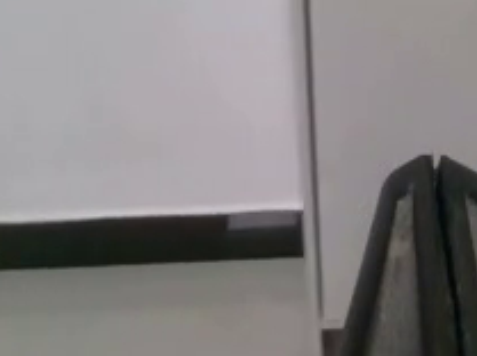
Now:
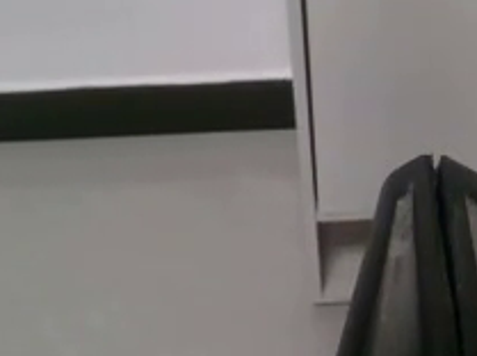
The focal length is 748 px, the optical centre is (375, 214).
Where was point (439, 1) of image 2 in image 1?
[431, 127]
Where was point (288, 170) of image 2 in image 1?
[298, 293]
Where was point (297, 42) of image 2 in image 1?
[310, 162]
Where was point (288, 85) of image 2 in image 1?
[298, 214]
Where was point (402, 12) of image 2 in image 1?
[400, 136]
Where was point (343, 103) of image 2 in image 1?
[349, 217]
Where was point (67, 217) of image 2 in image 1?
[87, 337]
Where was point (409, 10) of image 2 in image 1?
[406, 134]
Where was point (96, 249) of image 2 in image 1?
out of view
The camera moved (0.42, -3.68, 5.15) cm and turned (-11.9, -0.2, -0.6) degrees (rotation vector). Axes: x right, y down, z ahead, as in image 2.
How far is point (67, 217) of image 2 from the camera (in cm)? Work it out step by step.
Match in image 1: (87, 337)
Lens distortion: small
With the camera's turn undone = (87, 337) rotated by (11.9, 0.2, 0.6) degrees = (93, 178)
Parallax in y = 178 - 217 = -39 px
Pixels from centre = 178 - 214 = -36 px
Depth = (focal length × move down - pixels from centre × move ahead) / parallax = (748 × (-3.68) - (-36) × 5.15) / (-39) = (-2752.64 - (-185.4)) / (-39) = -2567.24 / (-39) = 65.8 cm
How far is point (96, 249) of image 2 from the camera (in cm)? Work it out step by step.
Match in image 1: out of view, so can't triangulate
Depth by eye ≈ 64.8 cm
